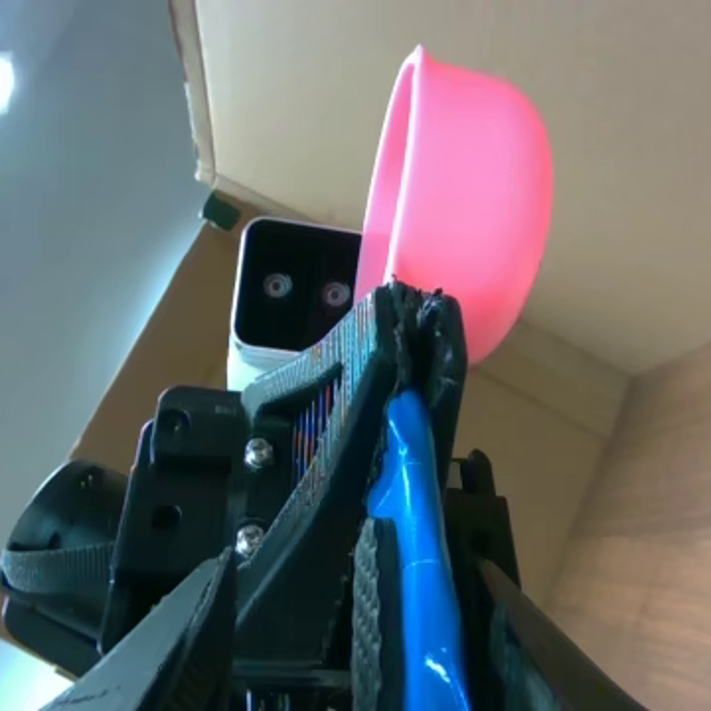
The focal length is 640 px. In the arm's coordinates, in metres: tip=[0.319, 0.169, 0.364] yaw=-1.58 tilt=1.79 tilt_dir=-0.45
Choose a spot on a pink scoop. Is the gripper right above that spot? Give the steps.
Pink scoop: pixel (461, 198)
Spot straight below the gripper: (352, 591)
Gap right in the image ≈ 0.068 m
Gap up in the image ≈ 0.024 m
Image right, in the arm's axes = (cos(yaw), sin(yaw)) = (cos(-1.58), sin(-1.58)) = (-0.009, -1.000)
Image up, in the arm's axes = (-sin(yaw), cos(yaw)) = (1.000, -0.009)
Move = gap right × image right + gap up × image up = 0.068 × (-0.009, -1.000) + 0.024 × (1.000, -0.009) = (0.023, -0.068) m
Target = tip + move = (0.319, 0.169) + (0.023, -0.068) = (0.342, 0.101) m
Distance to move = √(0.023² + (-0.068)²) = 0.072 m
Lined up (within 0.02 m)? 0.072 ≥ 0.02, so no
